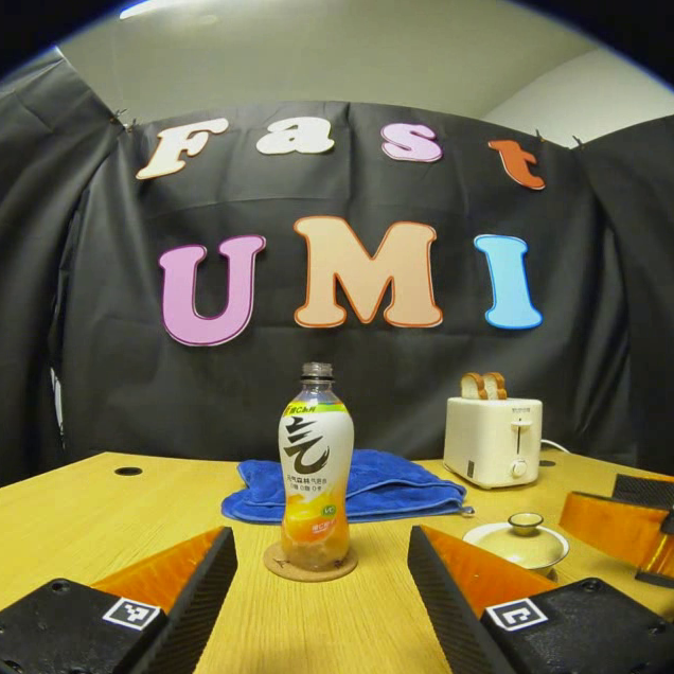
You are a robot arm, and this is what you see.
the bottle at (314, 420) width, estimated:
2.0 inches
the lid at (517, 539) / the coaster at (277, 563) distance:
8.0 inches
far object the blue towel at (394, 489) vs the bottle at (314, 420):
the blue towel
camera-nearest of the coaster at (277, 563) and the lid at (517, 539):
the lid
